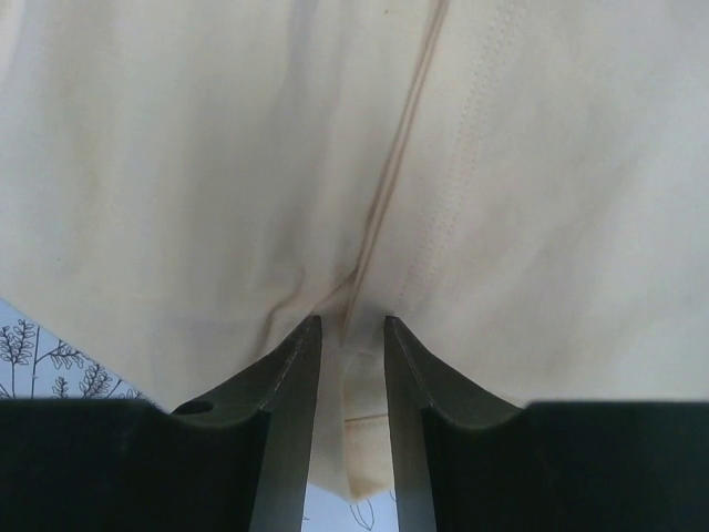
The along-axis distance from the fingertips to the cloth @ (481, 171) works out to 1.4 in.
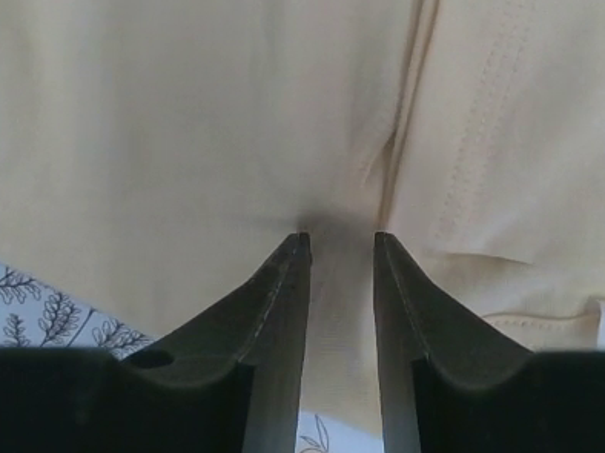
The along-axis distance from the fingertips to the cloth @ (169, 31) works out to 1.5 in.
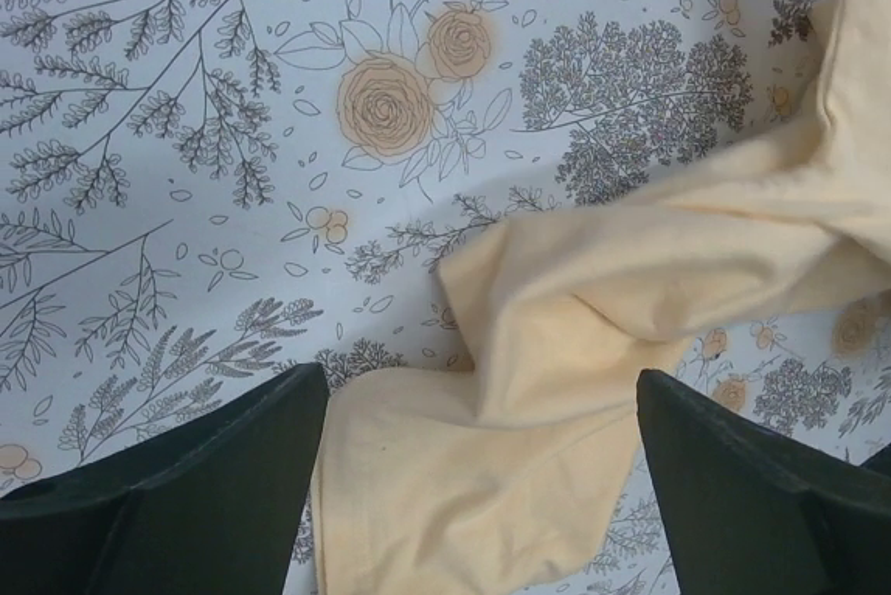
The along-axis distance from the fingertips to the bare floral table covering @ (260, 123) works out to 4.5 in.
